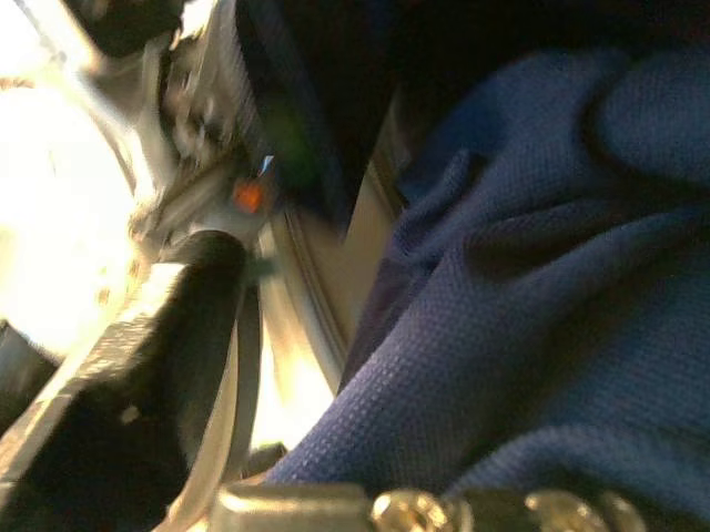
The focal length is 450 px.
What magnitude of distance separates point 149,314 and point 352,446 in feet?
0.11

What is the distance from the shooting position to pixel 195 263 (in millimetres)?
80

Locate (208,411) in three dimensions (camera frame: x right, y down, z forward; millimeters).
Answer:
(-24, 25, 72)

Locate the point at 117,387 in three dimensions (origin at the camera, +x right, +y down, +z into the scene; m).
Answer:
(-0.030, 0.016, 0.057)

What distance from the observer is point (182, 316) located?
6.7cm

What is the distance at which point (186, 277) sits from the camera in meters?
0.07

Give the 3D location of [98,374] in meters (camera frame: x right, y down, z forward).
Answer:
(-0.033, 0.015, 0.057)

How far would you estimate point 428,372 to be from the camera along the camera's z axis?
6.0 centimetres

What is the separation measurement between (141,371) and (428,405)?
38 millimetres

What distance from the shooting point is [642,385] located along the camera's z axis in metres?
0.06

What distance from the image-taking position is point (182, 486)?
68 millimetres

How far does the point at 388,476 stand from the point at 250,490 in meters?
0.02

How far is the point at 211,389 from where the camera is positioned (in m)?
0.07

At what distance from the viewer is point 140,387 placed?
5.8cm

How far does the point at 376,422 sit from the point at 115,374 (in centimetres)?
3.4

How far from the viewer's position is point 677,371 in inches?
2.28
